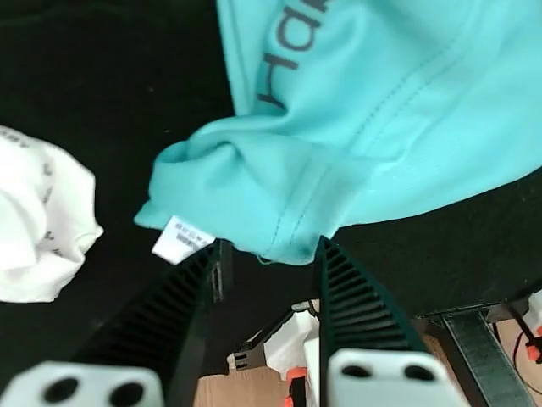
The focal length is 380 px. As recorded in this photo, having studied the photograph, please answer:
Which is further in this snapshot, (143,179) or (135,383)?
(143,179)

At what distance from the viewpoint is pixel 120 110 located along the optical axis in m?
0.139

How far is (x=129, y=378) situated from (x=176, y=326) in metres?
0.021

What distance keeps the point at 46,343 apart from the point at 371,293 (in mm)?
201

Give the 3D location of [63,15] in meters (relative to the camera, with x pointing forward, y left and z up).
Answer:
(0.118, 0.061, 0.056)

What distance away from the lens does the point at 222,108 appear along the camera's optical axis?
144 mm

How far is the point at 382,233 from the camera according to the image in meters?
0.213

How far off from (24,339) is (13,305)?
3.1 cm

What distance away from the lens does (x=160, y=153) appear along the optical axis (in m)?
0.140

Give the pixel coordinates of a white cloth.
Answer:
(37,212)

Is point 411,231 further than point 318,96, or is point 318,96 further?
point 411,231

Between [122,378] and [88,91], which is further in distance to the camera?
[88,91]

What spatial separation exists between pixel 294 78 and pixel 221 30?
1.08 inches

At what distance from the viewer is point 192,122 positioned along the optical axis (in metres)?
0.145

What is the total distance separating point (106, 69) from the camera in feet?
0.426

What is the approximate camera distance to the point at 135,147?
14.9 centimetres

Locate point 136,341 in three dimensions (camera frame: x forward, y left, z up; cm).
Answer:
(8.6, 2.8, -3.2)

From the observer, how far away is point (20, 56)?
124 millimetres
